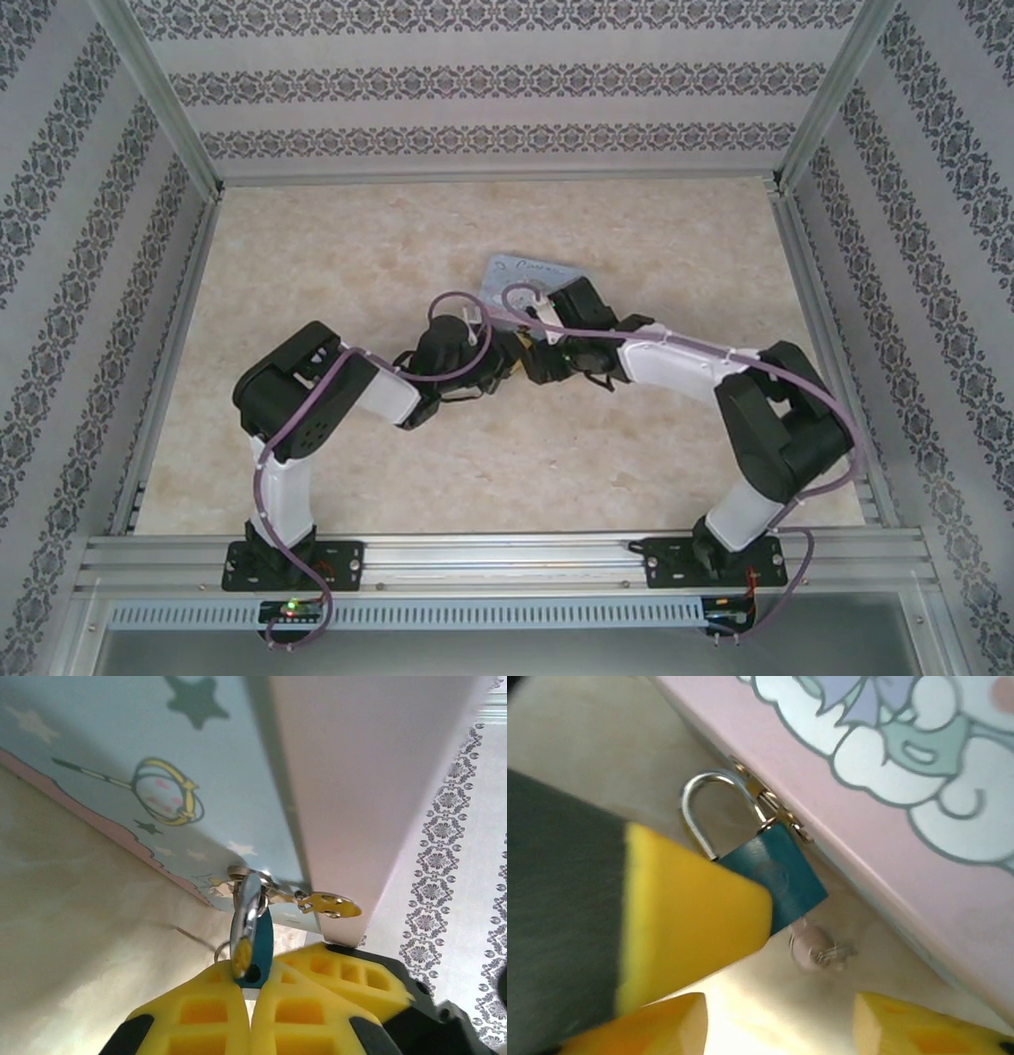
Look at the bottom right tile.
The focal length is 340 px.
The straight-line distance between the gripper tips and the tin located at (915,837) is 61 millimeters.
The sideways and vertical offset from the gripper's axis to the shackle located at (704,803) is 33 millimeters to the left and 40 millimeters up.
The approach depth from the fingertips to the shackle located at (704,803) is about 79 millimeters.
